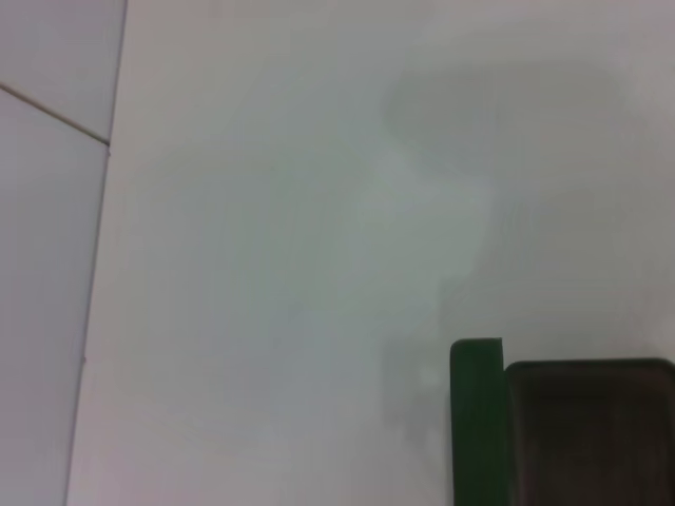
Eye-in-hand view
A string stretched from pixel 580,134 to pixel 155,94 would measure two hundred sixty-nine millimetres.
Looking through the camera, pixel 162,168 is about four hundred eight millimetres away.
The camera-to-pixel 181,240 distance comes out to three hundred eighty-six millimetres.
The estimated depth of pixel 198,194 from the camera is three hundred eighty-nine millimetres.
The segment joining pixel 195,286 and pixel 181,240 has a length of thirty-one millimetres.
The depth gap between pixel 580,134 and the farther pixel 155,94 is one hundred twenty-six millimetres.
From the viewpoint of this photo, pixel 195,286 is three hundred seventy-four millimetres away.
